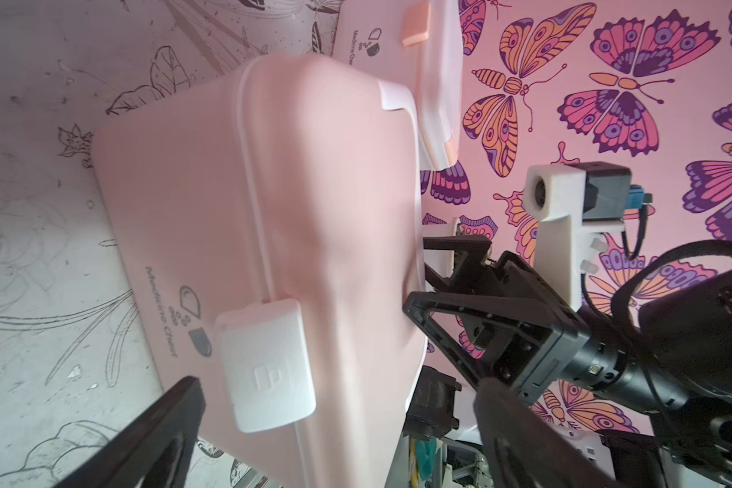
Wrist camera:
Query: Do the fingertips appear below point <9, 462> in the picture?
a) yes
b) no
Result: b
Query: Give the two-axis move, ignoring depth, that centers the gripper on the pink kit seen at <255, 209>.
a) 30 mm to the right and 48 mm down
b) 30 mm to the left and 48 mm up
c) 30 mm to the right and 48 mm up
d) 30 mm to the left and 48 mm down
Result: b
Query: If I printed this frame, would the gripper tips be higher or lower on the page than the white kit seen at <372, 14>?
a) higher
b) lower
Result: b
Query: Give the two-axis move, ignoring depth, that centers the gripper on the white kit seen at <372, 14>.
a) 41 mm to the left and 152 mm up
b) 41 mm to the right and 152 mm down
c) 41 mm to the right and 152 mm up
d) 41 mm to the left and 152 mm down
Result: c
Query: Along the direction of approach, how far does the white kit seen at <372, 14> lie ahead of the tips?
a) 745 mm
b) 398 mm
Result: b
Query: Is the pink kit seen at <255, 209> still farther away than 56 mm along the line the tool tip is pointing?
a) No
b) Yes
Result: a
